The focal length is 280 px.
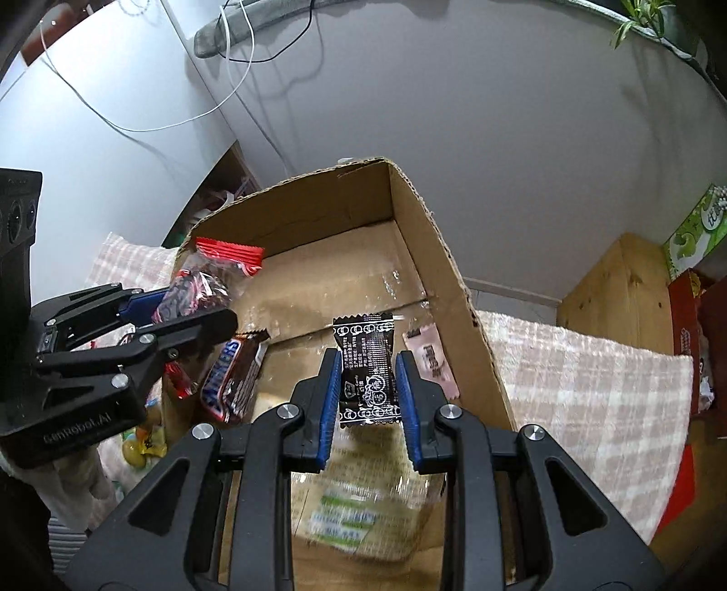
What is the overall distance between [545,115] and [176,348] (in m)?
0.520

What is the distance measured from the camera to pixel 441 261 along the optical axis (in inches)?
5.46

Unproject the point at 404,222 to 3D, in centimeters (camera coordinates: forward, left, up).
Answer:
(18.9, -2.7, 4.4)

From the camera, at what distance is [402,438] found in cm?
11.9

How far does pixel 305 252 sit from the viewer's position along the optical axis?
0.217 metres

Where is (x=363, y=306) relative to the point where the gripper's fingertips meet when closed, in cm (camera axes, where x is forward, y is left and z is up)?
(5.8, 0.2, 2.4)

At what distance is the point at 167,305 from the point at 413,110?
46.5 cm

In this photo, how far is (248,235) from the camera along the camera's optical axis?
0.200 meters

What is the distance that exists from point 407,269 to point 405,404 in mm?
116

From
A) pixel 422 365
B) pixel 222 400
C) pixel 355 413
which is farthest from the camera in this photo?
pixel 422 365

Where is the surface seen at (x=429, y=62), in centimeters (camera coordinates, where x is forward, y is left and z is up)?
(31.6, -9.8, 33.9)

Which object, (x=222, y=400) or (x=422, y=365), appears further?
(x=422, y=365)

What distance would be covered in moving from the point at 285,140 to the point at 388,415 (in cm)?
62.3

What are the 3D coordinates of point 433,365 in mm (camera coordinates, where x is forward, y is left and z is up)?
(159, -41, -47)

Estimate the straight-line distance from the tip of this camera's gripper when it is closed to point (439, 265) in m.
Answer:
0.063

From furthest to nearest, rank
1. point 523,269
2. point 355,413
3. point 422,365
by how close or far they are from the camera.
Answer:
1. point 523,269
2. point 422,365
3. point 355,413

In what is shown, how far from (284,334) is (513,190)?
1.689 ft

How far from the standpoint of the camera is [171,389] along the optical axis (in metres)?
0.127

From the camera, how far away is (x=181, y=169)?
1.530ft

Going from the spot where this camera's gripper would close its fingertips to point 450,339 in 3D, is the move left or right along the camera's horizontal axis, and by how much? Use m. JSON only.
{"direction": "right", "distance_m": 0.047}

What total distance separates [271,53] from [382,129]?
0.862ft

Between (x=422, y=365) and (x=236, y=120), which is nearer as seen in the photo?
(x=422, y=365)

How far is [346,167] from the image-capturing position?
17.0 cm

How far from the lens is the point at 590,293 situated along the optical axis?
563 millimetres

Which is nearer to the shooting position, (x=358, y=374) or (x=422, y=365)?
(x=358, y=374)

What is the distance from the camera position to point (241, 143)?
0.600 meters

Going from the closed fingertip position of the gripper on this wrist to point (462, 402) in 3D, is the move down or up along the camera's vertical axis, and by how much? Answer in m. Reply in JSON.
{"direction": "down", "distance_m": 0.031}
